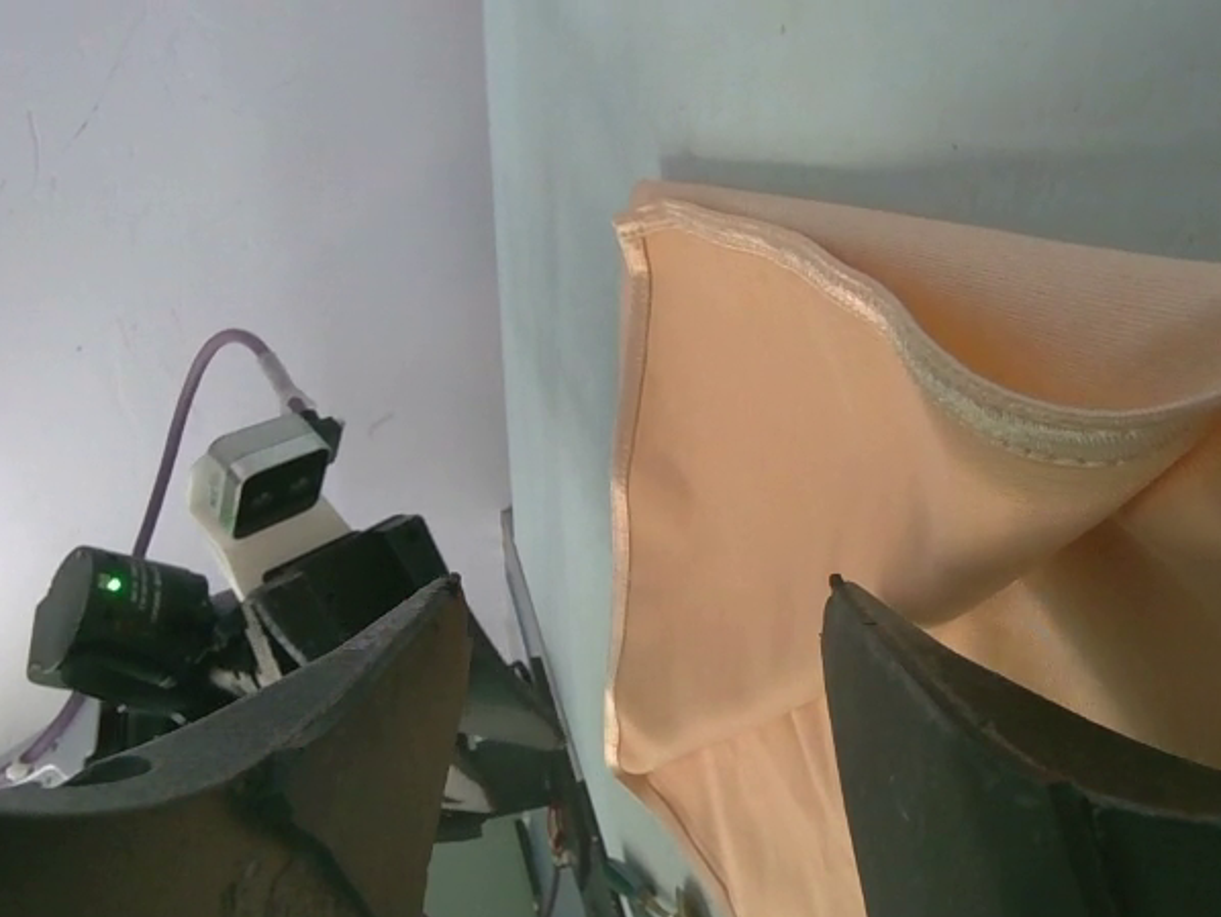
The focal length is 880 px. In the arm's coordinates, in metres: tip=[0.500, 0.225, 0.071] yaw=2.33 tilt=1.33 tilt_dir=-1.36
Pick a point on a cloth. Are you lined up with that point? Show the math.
Cloth: pixel (1146, 460)
Spot straight below the gripper: (896, 556)
Error right in the picture ~ 0.054 m
Error up in the picture ~ 0.036 m
Picture right, in the arm's axes = (cos(yaw), sin(yaw)) = (cos(2.33), sin(2.33)) = (-0.688, 0.725)
Picture up, in the arm's axes = (-sin(yaw), cos(yaw)) = (-0.725, -0.688)
Move = error right * picture right + error up * picture up = 0.054 * (-0.688, 0.725) + 0.036 * (-0.725, -0.688) = (-0.063, 0.014) m
Target = tip + move = (0.500, 0.225) + (-0.063, 0.014) = (0.437, 0.239) m
Length of the move = sqrt((-0.063)**2 + 0.014**2) = 0.065 m
Lined up (within 0.02 m)? 0.065 >= 0.02, so no
